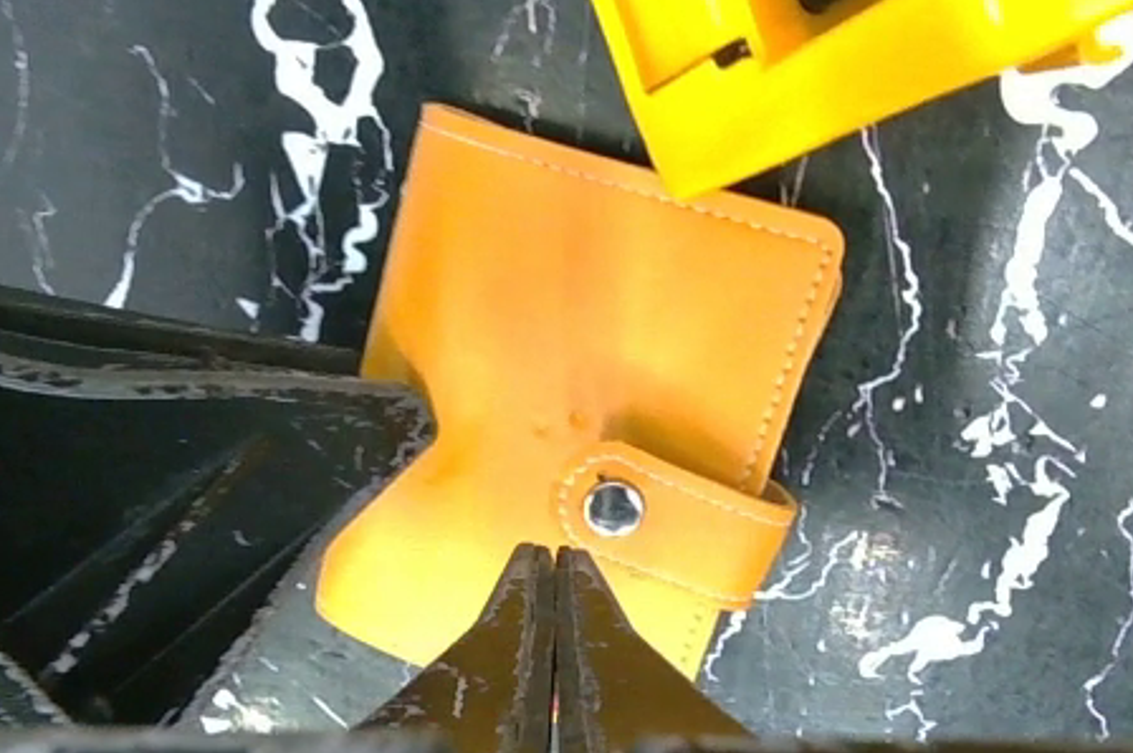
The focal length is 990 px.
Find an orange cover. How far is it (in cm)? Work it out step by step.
Pixel: (595, 327)
Opposite edges: (361, 369), (771, 464)
Size in pixels = sqrt((771 - 361)^2 + (464 - 369)^2) = 421 px
True size ≈ 7.7 cm
Distance = focal length * true size / size in pixels = 990 * 7.7 / 421 = 18.1 cm
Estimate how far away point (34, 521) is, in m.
0.13
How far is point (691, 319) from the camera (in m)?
0.16
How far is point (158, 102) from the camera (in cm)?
19.3
